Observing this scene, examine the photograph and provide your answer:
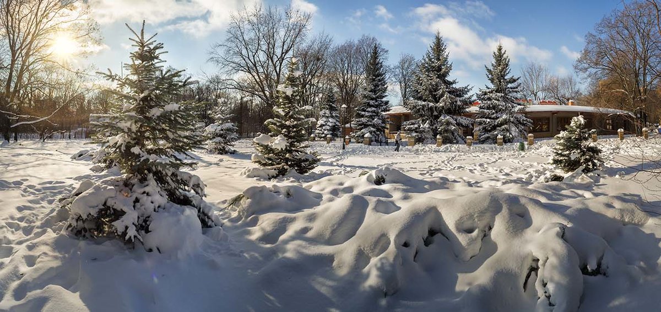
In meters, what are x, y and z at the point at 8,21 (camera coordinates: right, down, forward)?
(-20.11, -8.41, 19.86)

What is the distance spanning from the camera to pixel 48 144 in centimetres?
2141

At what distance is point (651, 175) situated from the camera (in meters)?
7.44

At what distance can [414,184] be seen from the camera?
6.52m

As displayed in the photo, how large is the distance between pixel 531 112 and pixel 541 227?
1400 inches

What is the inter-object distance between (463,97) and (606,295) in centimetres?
2788

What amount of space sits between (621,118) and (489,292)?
43144 millimetres

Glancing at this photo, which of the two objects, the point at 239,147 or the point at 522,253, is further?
the point at 239,147

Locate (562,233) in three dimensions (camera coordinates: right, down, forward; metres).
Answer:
(2.34, 0.78, 3.20)

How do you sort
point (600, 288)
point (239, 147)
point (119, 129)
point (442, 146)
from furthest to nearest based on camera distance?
point (239, 147) > point (442, 146) > point (119, 129) > point (600, 288)

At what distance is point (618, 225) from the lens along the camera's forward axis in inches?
140

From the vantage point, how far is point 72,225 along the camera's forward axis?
3.76 m

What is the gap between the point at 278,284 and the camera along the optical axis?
3451 millimetres

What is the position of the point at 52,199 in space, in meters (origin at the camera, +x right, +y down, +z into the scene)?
(-5.31, 0.84, 6.08)

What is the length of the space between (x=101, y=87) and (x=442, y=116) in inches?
1019

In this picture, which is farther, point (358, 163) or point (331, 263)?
point (358, 163)

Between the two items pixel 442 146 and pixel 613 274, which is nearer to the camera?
pixel 613 274

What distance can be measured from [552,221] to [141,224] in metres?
4.72

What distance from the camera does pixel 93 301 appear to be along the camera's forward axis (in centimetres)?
277

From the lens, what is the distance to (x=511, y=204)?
12.4ft

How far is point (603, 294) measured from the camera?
9.34 ft

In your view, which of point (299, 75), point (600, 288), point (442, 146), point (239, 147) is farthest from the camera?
point (239, 147)

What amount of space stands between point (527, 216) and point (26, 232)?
640cm
